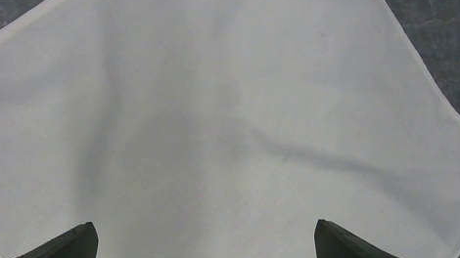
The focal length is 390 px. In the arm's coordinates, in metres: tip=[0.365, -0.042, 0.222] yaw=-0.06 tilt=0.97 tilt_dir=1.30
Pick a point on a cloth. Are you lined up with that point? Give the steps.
Cloth: pixel (200, 103)
Spot straight below the gripper: (139, 218)
Offset right in the image ≈ 0.057 m
Offset up in the image ≈ 0.110 m
Image right, in the arm's axes = (cos(yaw), sin(yaw)) = (cos(-0.06), sin(-0.06)) = (0.998, -0.060)
Image up, in the arm's axes = (-sin(yaw), cos(yaw)) = (0.060, 0.998)
Move = offset right * image right + offset up * image up = 0.057 * (0.998, -0.060) + 0.110 * (0.060, 0.998) = (0.063, 0.106) m
Goal = tip + move = (0.365, -0.042) + (0.063, 0.106) = (0.428, 0.064) m
Distance to move = sqrt(0.063^2 + 0.106^2) = 0.123 m
Lined up (within 0.02 m)? 0.123 >= 0.02, so no
